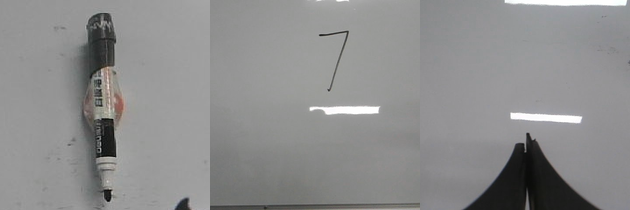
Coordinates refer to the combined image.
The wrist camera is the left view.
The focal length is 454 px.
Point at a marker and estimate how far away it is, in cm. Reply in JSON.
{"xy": [103, 109], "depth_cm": 32.3}
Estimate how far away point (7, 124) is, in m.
0.34
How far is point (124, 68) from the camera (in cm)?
35.8
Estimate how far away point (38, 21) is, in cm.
35.9
